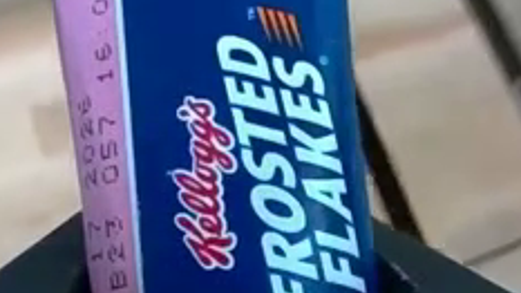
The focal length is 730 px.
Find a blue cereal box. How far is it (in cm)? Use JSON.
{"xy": [200, 1], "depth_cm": 8.5}
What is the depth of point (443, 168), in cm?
33.0
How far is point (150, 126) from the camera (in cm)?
8.2
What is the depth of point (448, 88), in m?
0.343
